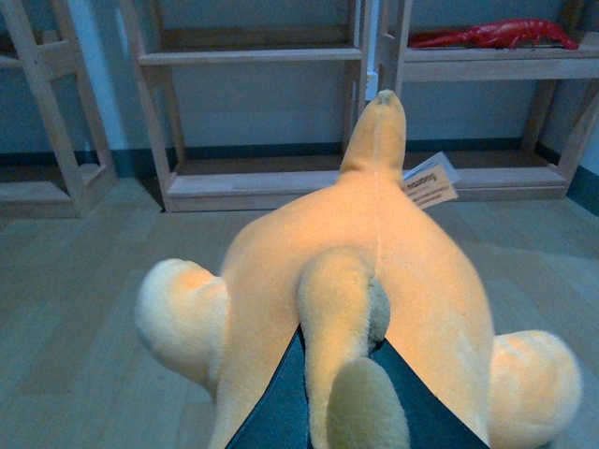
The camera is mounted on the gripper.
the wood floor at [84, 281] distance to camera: 0.93 m
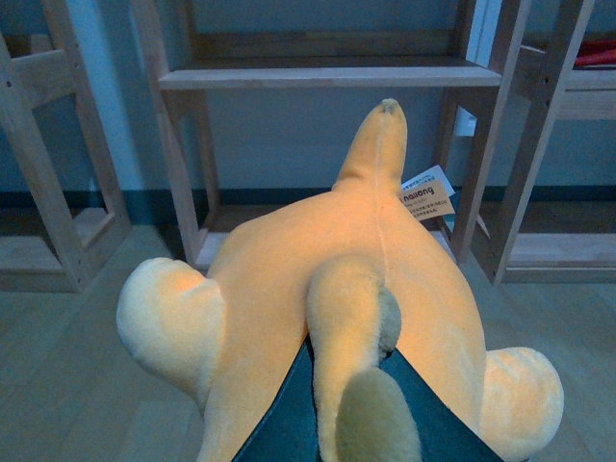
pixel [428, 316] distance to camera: 0.13 m
